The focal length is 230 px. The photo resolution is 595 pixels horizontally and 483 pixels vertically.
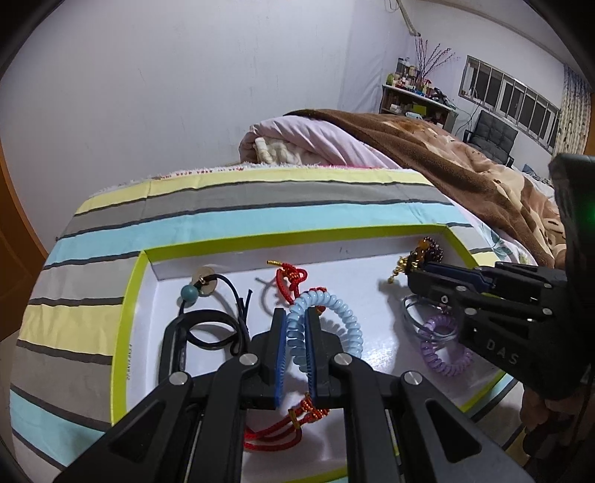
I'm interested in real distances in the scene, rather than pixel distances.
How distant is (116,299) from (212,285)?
8.8cm

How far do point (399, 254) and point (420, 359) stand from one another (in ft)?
0.338

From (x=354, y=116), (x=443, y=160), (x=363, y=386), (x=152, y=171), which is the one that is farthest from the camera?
(x=152, y=171)

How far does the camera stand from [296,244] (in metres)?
0.173

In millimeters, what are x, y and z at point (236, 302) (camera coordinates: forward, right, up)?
(155, -41, -33)

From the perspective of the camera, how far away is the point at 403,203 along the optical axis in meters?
0.273

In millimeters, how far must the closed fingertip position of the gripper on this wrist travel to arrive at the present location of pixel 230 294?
55

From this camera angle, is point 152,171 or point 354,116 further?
point 152,171

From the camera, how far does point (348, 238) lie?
0.594 feet

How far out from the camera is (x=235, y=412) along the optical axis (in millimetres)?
52

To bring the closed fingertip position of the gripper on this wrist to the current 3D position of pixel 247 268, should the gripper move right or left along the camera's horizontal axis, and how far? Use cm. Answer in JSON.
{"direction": "left", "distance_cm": 3.5}

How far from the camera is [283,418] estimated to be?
0.338 feet

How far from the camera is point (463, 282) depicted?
120 mm

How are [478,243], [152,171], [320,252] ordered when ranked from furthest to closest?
[152,171]
[478,243]
[320,252]

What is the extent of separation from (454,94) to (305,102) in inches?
66.70

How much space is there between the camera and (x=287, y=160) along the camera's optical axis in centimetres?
51.8

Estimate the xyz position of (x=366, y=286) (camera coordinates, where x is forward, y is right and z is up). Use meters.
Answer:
(0.175, 0.057, -0.025)

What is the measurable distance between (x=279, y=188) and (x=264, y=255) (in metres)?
0.124

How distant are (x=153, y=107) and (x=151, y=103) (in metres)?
0.027

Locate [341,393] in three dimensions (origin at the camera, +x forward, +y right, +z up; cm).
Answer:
(6.6, 1.6, -4.7)

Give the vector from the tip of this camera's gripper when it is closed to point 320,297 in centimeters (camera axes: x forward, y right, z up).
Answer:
(0.4, 1.6, 1.0)

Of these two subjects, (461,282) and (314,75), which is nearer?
(461,282)

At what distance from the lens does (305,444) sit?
0.304ft

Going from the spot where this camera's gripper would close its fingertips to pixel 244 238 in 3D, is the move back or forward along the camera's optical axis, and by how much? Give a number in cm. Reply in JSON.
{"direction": "forward", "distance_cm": 2.9}

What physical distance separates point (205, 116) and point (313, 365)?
1227 millimetres

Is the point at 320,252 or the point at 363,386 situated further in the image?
the point at 320,252

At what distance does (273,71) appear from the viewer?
98.8 cm
